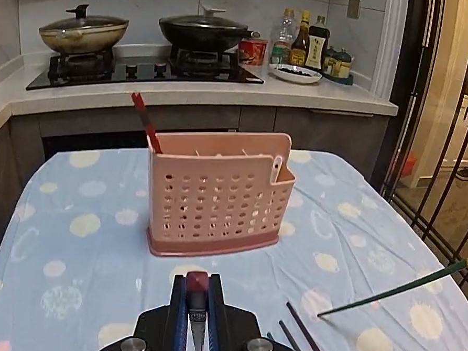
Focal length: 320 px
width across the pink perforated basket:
182mm
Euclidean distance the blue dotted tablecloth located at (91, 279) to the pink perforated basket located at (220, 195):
186mm
